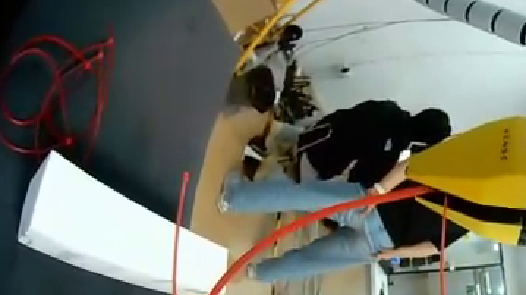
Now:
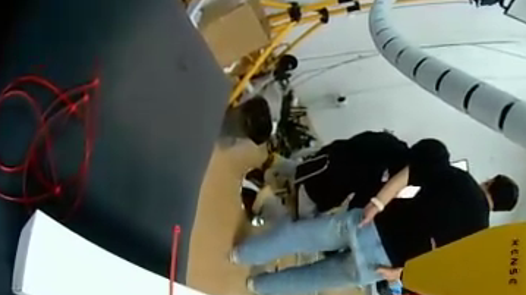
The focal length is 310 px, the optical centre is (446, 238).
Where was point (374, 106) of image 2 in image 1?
[377, 78]
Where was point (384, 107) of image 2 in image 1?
[387, 79]
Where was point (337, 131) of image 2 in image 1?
[340, 101]
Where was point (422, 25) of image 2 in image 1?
out of view
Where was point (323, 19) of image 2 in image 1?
out of view
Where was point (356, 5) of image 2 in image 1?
out of view
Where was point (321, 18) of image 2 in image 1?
out of view
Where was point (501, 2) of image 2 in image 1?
out of view
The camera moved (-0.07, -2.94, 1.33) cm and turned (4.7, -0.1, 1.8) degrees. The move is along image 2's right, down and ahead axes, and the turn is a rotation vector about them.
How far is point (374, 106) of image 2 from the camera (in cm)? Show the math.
In image 1: (377, 78)
Lens distortion: too large to triangulate
Depth by eye ≈ 262.7 cm
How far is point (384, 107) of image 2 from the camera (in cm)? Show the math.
In image 1: (387, 79)
Lens distortion: too large to triangulate
Depth by eye ≈ 267.4 cm
